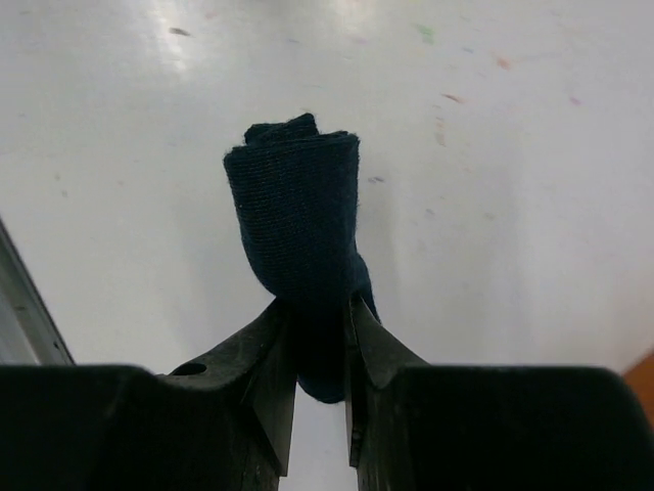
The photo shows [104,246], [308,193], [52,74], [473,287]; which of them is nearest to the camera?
[308,193]

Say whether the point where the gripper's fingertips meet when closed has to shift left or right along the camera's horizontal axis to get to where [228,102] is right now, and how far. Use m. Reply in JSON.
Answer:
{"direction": "left", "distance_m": 0.044}

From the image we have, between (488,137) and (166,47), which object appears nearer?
(166,47)

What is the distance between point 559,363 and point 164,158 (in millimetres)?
251

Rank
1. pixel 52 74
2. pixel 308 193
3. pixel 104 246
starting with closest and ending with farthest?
pixel 308 193
pixel 52 74
pixel 104 246

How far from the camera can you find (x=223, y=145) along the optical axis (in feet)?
0.62

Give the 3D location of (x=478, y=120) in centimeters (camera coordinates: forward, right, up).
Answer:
(19.3, 6.9, 6.0)

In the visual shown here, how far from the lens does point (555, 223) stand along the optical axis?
0.21 m

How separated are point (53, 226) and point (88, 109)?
60 millimetres

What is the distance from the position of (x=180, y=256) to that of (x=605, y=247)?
22.9 centimetres

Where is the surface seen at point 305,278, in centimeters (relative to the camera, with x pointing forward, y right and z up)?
(11.6, -0.9, -1.0)

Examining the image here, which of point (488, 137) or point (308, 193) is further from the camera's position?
point (488, 137)

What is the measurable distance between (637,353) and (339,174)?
0.24 metres

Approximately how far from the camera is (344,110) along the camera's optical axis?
188mm

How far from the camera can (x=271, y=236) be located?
111 millimetres

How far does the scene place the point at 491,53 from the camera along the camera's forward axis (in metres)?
0.18

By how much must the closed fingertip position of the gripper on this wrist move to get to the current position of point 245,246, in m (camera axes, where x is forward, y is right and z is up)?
(-0.031, -0.021, 0.018)

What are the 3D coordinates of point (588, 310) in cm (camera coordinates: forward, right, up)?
(23.2, 14.7, -3.9)

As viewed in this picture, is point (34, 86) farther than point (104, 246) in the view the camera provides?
No

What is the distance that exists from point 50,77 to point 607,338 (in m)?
0.32

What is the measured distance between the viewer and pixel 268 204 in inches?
4.24

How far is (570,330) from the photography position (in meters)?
0.23

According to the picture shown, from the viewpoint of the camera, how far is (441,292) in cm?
22.2

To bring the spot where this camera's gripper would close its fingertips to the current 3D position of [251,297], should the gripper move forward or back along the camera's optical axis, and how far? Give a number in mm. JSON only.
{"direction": "forward", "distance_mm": 66}

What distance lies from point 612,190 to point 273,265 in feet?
0.63

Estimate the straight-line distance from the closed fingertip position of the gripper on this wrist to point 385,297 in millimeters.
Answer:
79

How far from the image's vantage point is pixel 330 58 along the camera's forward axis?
180 mm
